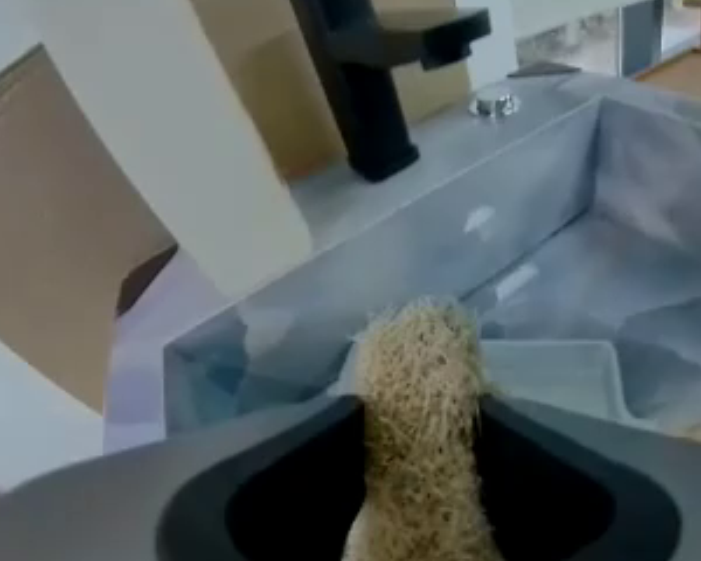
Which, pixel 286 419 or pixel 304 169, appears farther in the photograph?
pixel 304 169

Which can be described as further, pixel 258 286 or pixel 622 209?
pixel 622 209

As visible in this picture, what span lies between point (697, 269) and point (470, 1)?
361mm

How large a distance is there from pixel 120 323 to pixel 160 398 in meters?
0.100

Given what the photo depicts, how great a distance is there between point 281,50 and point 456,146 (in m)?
0.173

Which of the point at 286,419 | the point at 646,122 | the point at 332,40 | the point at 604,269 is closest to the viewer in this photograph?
the point at 286,419

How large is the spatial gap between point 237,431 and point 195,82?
152mm

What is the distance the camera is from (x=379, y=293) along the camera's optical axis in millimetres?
274

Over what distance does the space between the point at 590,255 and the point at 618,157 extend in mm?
102

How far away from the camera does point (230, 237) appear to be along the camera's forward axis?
20.2 cm

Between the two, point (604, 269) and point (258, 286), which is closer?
point (258, 286)

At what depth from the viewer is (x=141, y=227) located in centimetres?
31.0

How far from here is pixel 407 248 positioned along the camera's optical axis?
25.8 cm

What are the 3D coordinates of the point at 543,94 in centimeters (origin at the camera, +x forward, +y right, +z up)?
(27.6, 18.3, 17.8)

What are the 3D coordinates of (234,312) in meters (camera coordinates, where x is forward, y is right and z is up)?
(0.232, -0.076, -0.021)

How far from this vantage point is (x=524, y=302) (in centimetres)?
29.7

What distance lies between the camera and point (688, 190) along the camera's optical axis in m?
0.210

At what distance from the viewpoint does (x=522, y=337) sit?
0.275 m

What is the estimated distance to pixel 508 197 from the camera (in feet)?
0.881

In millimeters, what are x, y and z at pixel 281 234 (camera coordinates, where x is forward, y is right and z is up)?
(215, -42, 27)

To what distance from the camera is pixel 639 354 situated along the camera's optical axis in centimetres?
21.8

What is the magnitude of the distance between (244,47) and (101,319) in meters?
0.309

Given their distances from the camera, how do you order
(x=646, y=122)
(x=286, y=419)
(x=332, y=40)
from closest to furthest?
1. (x=286, y=419)
2. (x=332, y=40)
3. (x=646, y=122)
